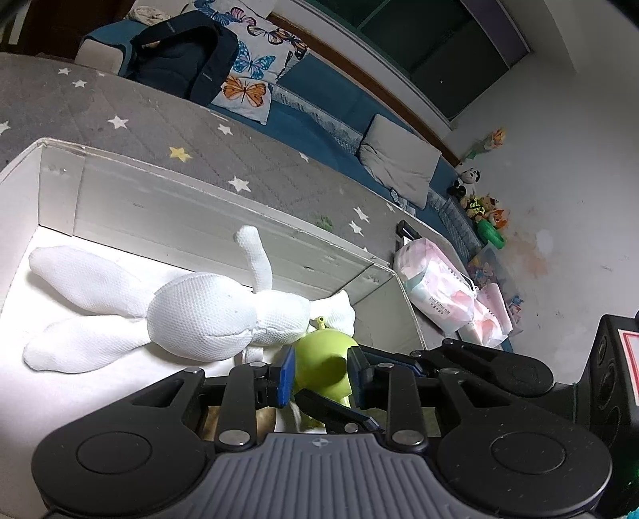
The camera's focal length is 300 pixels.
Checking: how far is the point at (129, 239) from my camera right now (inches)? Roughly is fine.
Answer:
6 in
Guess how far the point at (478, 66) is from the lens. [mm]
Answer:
2000 mm
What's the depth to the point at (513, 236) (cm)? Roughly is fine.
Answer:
191 cm
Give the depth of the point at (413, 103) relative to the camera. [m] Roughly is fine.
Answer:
2.18 m
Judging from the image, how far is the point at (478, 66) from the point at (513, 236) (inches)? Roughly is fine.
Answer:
68 in
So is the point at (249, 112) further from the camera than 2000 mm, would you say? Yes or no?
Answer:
no
